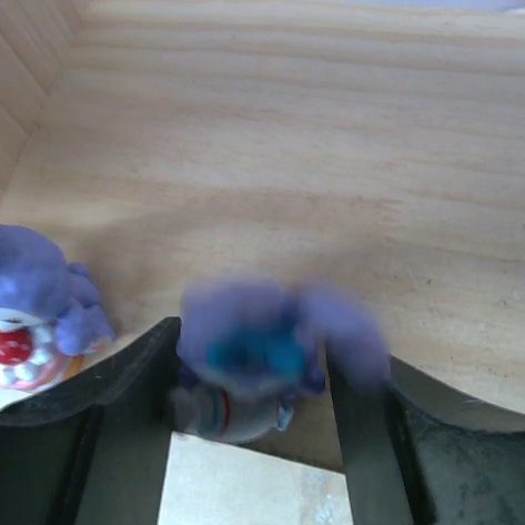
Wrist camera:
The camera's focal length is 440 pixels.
tool tip to the purple bunny @ <10, 280>, distance please
75 millimeters

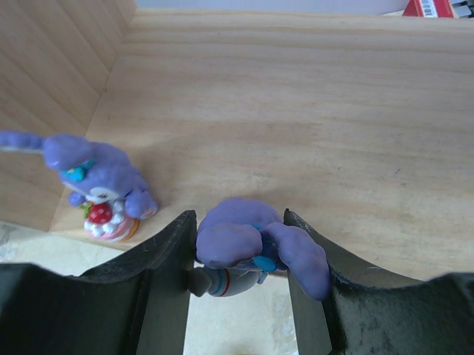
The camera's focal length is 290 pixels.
tool tip to the purple bunny @ <244, 240>, distance please
46 millimeters

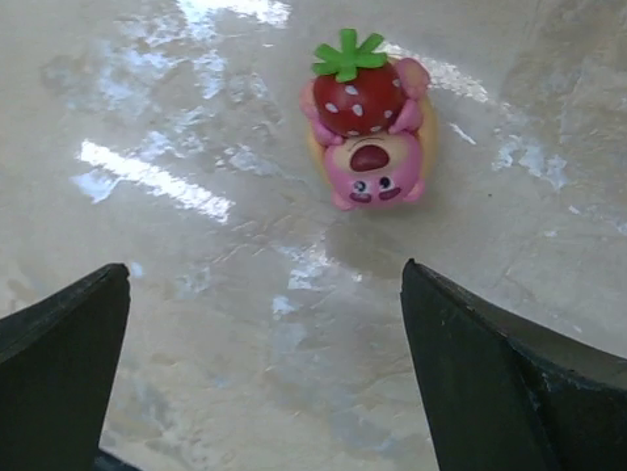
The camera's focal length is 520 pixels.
tool tip to the strawberry-topped bear, distance please
70 millimeters

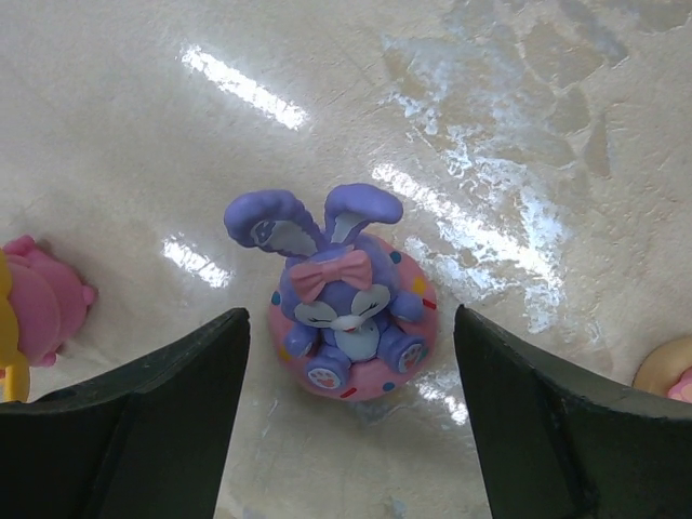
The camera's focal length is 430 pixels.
tool tip to the purple bunny, distance please
33 millimeters

